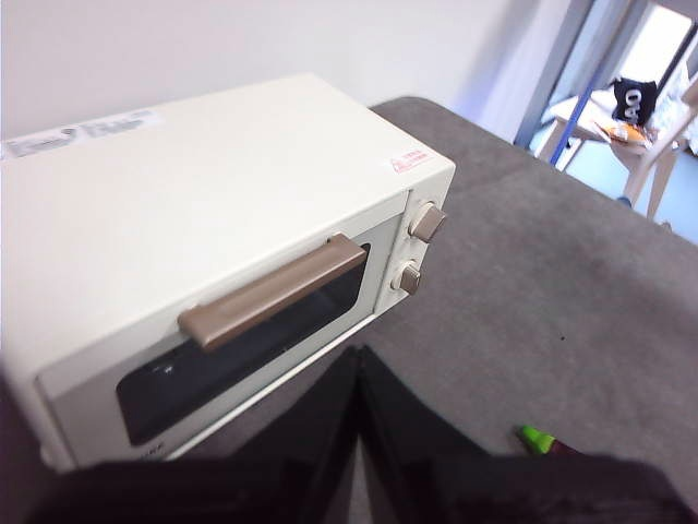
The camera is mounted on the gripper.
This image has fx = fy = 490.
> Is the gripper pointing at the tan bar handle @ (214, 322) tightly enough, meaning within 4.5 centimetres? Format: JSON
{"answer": false}
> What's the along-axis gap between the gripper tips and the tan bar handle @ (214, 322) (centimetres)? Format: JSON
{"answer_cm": 15.5}
